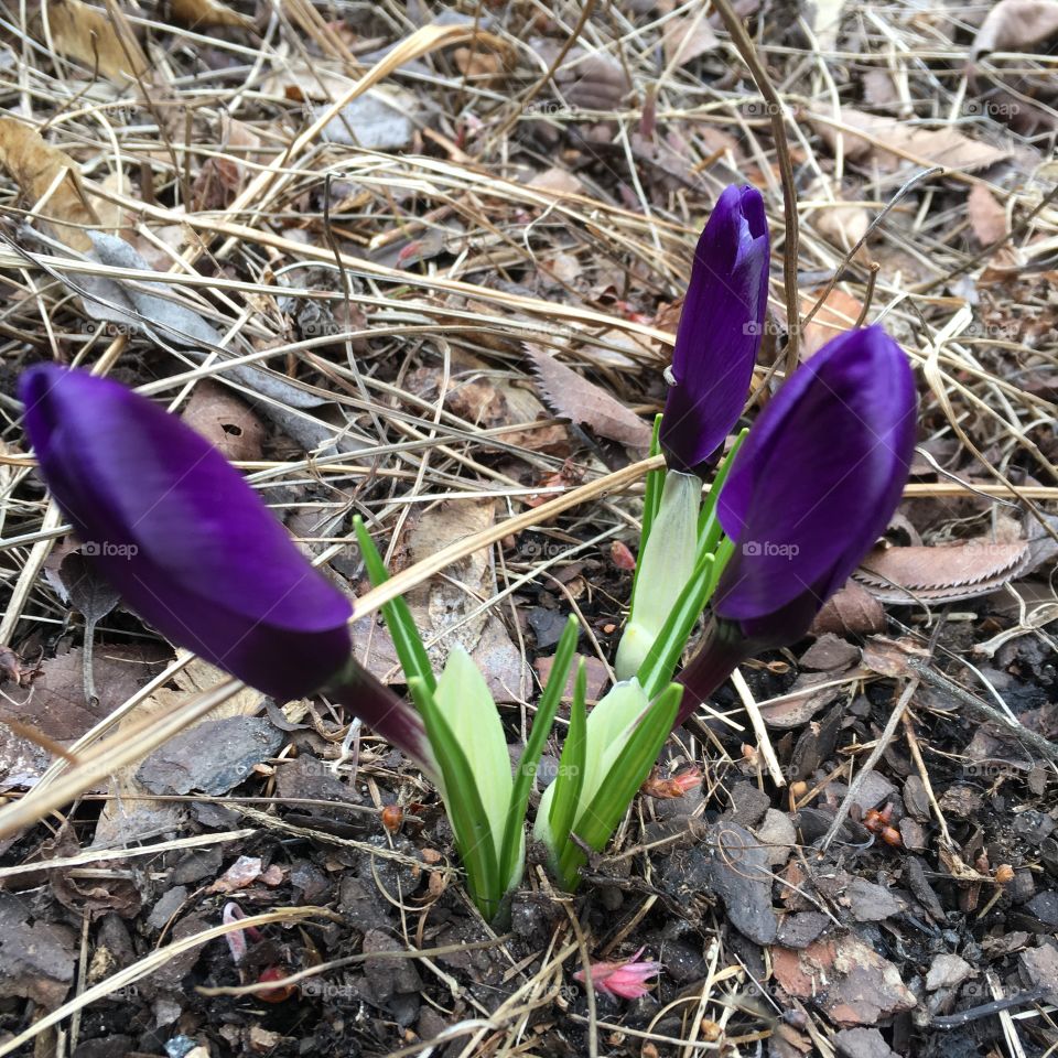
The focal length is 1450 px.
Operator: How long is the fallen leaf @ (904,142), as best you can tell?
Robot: Approximately 55 mm.
